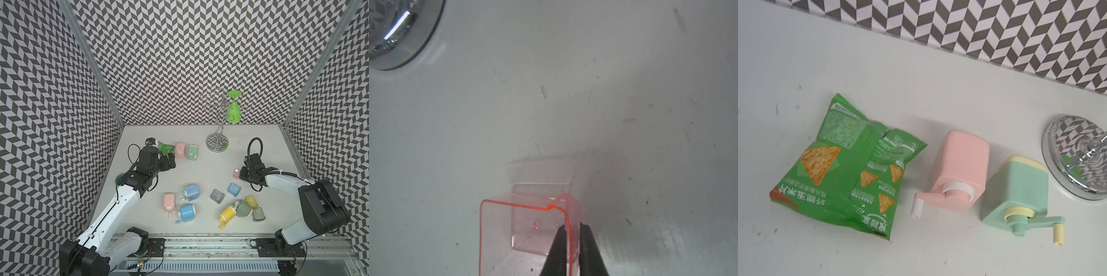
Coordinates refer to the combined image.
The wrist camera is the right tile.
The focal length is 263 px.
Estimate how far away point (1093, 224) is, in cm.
41.7
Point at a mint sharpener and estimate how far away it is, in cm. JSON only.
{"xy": [1017, 192], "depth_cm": 29.6}
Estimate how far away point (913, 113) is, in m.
0.419
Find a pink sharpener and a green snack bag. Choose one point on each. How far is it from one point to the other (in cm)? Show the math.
Pink sharpener: pixel (962, 163), depth: about 29.8 cm
Green snack bag: pixel (846, 166), depth: about 29.6 cm
Offset across the image: about 13.1 cm
Depth offset = 29.8 - 29.6 = 0.2 cm
Total distance = sqrt(offset across the image^2 + depth offset^2) = sqrt(13.1^2 + 0.2^2) = 13.1 cm
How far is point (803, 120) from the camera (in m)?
0.359
